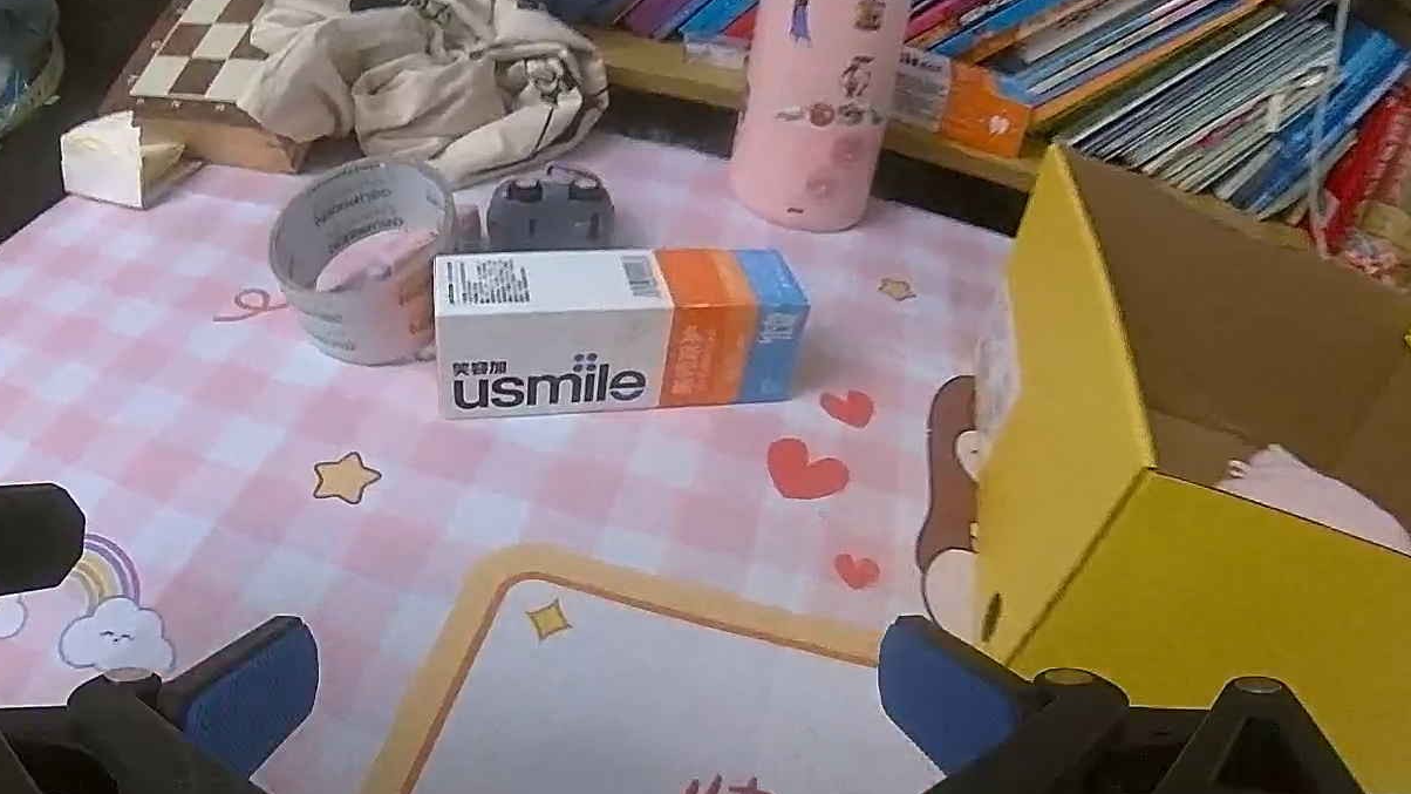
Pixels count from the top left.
Sweeping your eyes across from the left edge, would the yellow box located at (1246, 575) be seen after or before the midpoint? after
Between the yellow box located at (1246, 575) and the image centre, which has the larger pixel x-coordinate, the object or the centre? the object
